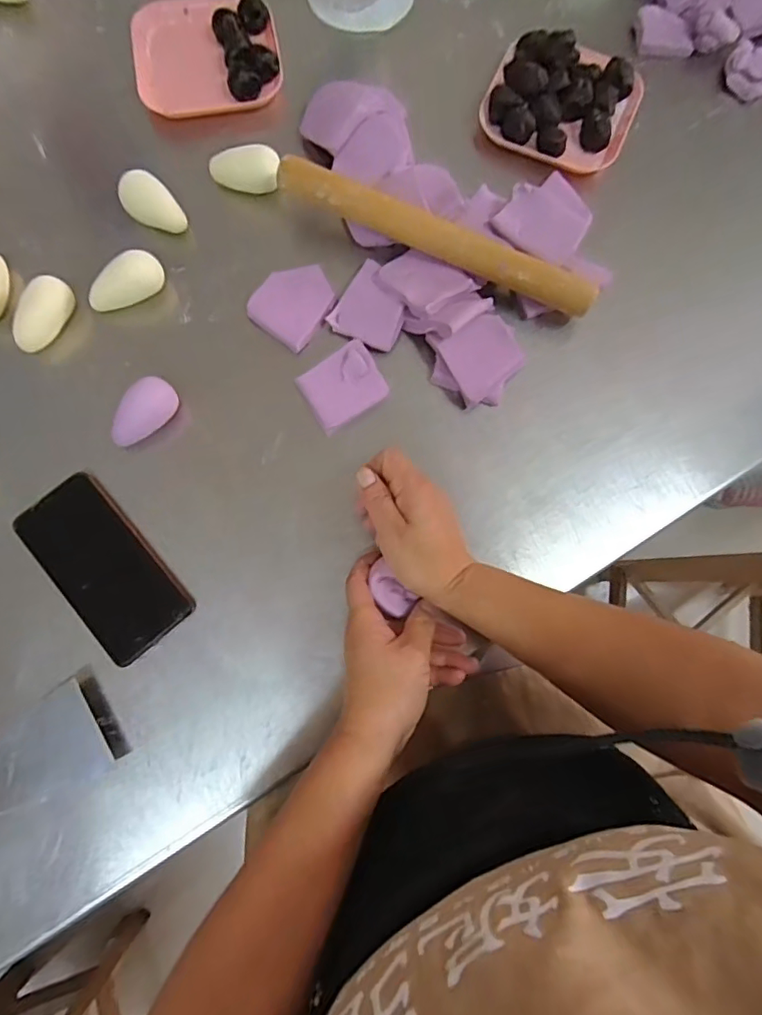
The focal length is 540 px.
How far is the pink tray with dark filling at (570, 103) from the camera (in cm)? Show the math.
Edge pixels: (496, 71), (630, 128)
Real span parallel to the image plane ≈ 14.8 cm
Span in the image = √((630 − 496)² + (128 − 71)²) = 146 px
Depth = focal length × real span / span in the image = 540 × 14.8 / 146 = 54.7 cm
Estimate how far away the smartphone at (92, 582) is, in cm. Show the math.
Edge pixels: (46, 494), (160, 641)
Real span parallel to the image plane ≈ 15.4 cm
Span in the image = √((160 − 46)² + (641 − 494)²) = 186 px
Depth = focal length × real span / span in the image = 540 × 15.4 / 186 = 44.7 cm
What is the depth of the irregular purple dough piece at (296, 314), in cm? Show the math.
Edge pixels: (319, 266), (269, 334)
Real span parallel to the image plane ≈ 7.8 cm
Span in the image = √((319 − 269)² + (334 − 266)²) = 84 px
Depth = focal length × real span / span in the image = 540 × 7.8 / 84 = 50.1 cm
